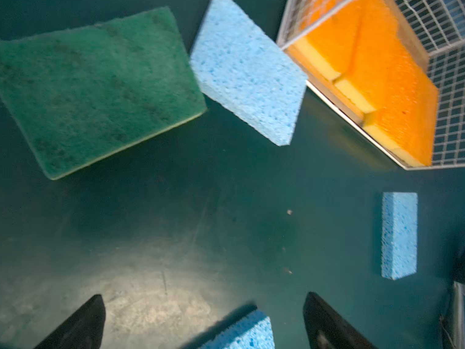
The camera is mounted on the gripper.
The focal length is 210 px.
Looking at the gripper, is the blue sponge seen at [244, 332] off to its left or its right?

right

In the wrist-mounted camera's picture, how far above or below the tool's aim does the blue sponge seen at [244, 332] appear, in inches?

4.2 inches down

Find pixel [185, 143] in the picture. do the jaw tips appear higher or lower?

lower

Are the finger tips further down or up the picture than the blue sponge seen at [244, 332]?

up

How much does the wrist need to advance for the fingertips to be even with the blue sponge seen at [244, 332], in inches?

1.6 inches

